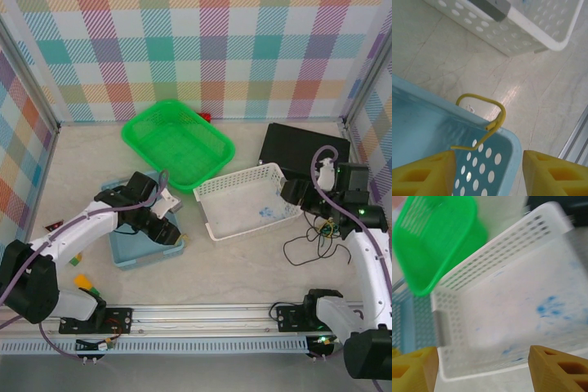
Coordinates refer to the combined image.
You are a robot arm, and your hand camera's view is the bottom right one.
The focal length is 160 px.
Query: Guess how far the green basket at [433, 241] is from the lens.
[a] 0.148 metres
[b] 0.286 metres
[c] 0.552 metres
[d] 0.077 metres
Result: c
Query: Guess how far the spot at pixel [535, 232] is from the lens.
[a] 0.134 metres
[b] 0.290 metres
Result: b
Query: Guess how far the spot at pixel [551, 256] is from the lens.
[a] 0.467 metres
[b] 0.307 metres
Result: b
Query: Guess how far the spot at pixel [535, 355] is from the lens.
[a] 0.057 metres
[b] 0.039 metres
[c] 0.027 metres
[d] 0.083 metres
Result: d
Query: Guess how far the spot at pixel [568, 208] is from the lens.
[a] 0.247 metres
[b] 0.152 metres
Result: a
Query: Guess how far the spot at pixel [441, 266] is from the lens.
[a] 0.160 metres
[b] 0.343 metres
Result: b
